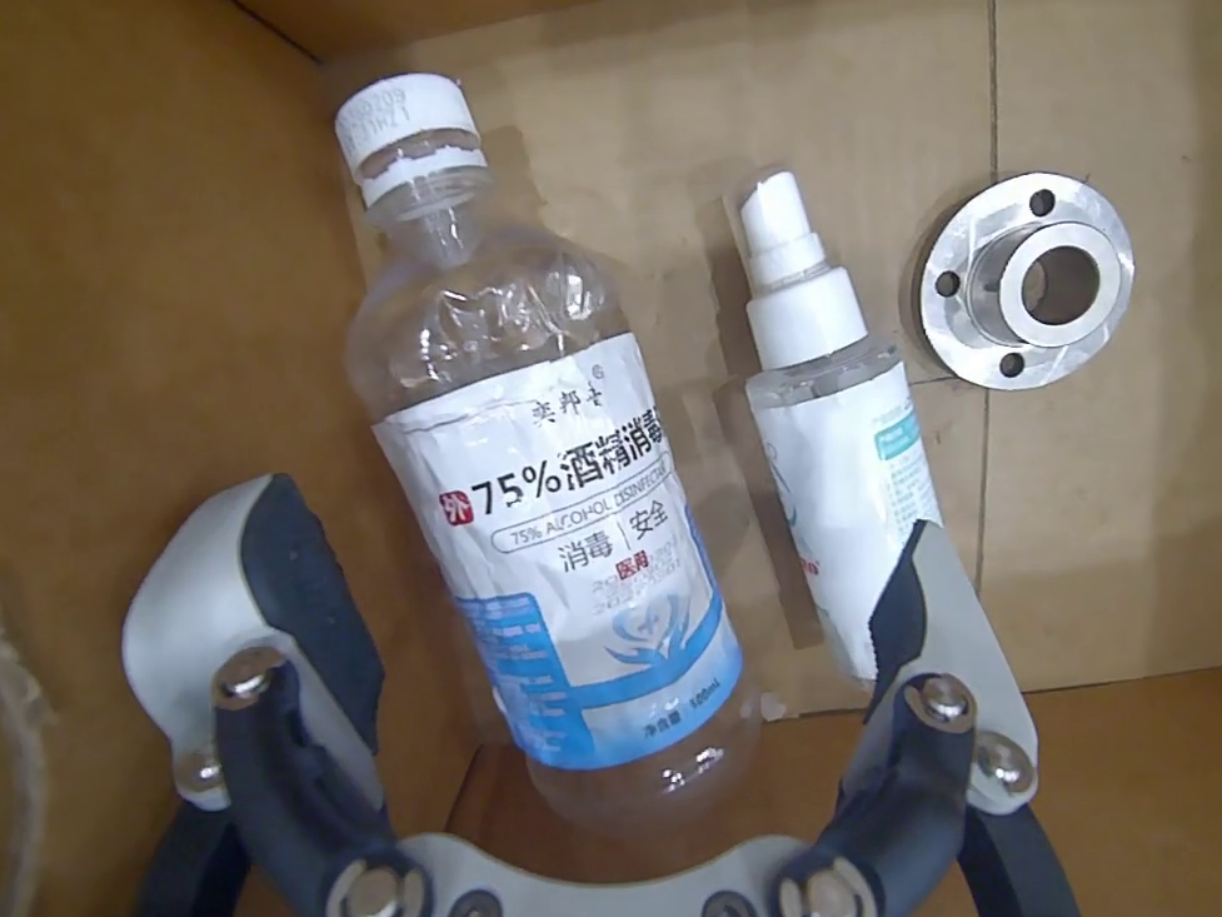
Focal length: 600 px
The round metal flange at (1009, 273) doesn't move. Which way, right or left, does the bottle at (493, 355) need to travel in the image to reach it?
A) right
B) left
A
Looking at this image, is the round metal flange narrow enough for a gripper whose fingers open to 8 centimeters?
A) Yes
B) No
A
